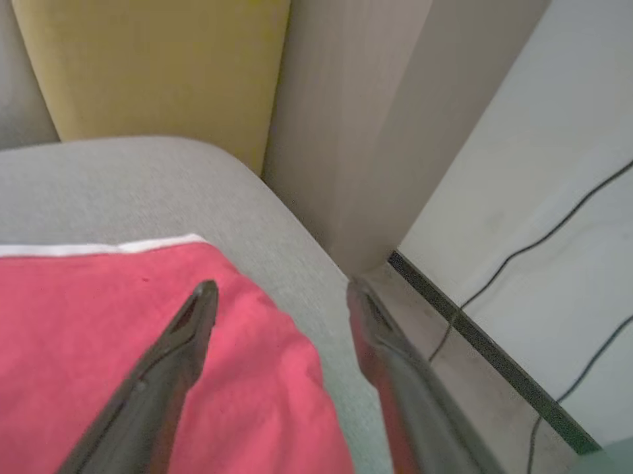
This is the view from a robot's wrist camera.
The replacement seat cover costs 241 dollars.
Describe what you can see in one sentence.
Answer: My two dark gripper fingers are above a red cloth with a white edge on a grey padded seat, with a yellow cushion behind it and dark cables against a white wall on the right.
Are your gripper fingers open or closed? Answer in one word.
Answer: Open
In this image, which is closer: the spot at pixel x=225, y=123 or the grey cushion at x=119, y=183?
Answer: The grey cushion at x=119, y=183.
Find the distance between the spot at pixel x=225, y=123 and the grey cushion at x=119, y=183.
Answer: ~8.3 inches.
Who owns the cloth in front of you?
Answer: I can't tell from the photo.
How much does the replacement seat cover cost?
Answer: 241 dollars
